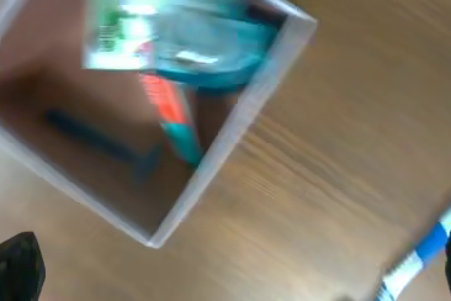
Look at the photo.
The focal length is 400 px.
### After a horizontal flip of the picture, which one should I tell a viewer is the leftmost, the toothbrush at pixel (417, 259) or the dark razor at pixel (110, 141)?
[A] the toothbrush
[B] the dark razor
[A] the toothbrush

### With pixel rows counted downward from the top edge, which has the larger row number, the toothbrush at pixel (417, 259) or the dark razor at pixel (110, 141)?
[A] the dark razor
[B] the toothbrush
[B] the toothbrush

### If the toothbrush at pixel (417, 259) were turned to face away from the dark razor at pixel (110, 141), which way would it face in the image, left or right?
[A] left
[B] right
[B] right

